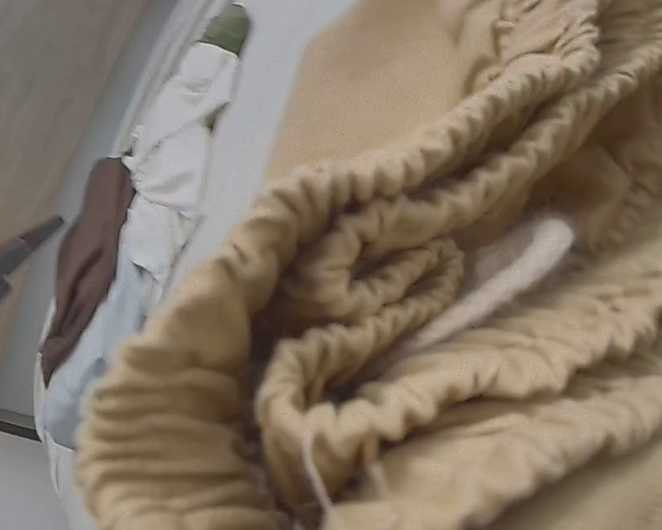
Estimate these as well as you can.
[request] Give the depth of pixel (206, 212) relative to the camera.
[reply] Approximately 35.9 cm
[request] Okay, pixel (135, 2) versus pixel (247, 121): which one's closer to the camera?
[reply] Pixel (247, 121)
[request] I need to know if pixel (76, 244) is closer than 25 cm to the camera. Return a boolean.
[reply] False
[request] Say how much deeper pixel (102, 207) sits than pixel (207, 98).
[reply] Approximately 11.5 cm
